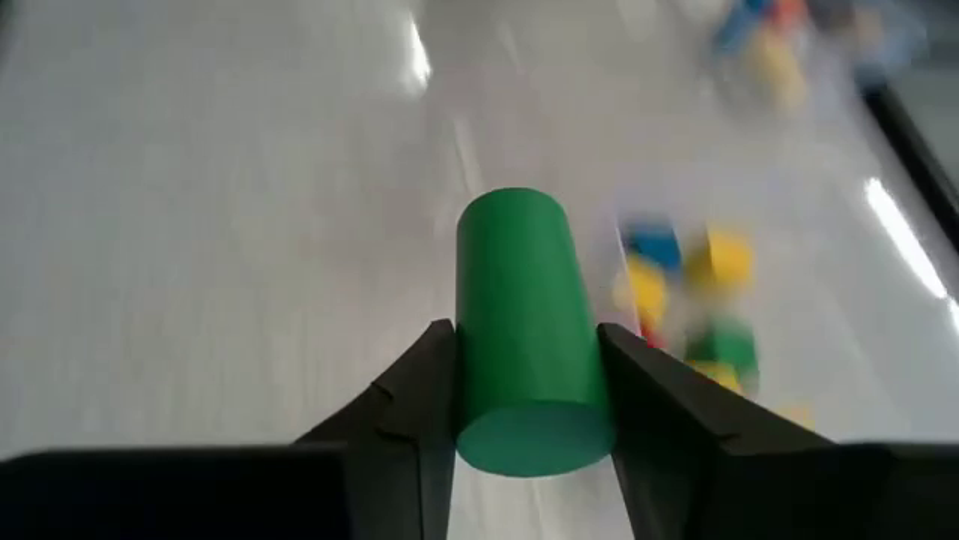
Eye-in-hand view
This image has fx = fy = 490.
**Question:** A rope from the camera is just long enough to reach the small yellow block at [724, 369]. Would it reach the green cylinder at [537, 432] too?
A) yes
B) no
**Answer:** A)

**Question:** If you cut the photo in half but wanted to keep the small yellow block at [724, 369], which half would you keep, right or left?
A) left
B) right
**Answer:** B)

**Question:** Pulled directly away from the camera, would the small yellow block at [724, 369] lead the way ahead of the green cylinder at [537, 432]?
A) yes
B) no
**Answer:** A)

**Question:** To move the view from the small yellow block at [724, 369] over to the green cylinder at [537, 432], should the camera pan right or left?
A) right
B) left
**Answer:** B)

